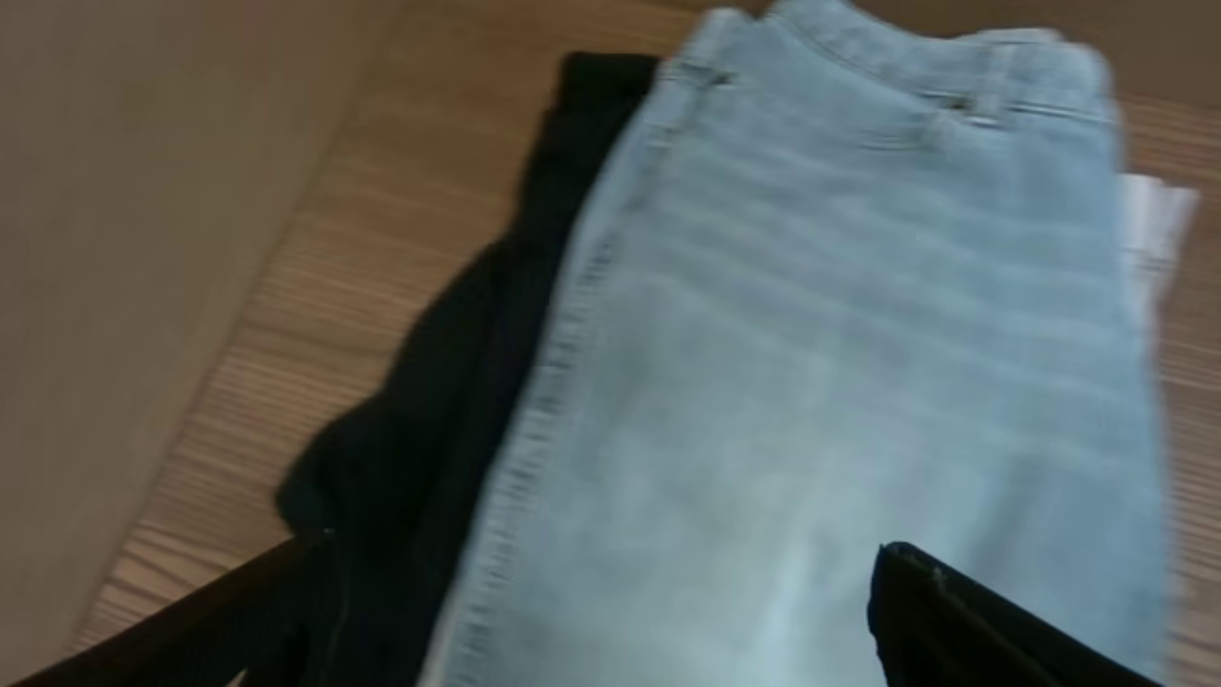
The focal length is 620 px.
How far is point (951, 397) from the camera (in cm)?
22.3
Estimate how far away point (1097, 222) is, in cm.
24.7
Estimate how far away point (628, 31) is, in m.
0.376
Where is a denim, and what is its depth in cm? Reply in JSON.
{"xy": [842, 374], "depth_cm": 22.5}
